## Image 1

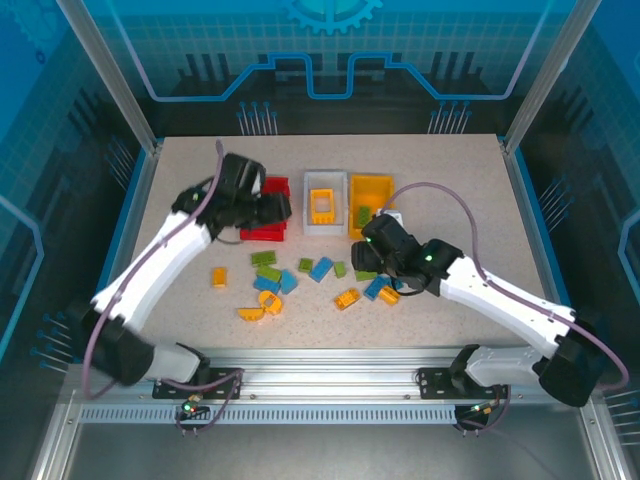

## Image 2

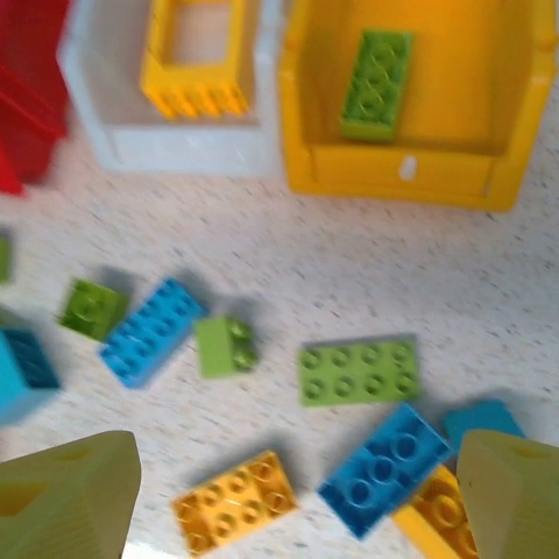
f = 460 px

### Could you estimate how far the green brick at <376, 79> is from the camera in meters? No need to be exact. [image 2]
I'd say 0.27 metres.

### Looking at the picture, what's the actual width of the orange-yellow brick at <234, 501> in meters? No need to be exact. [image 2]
It's about 0.03 metres across.

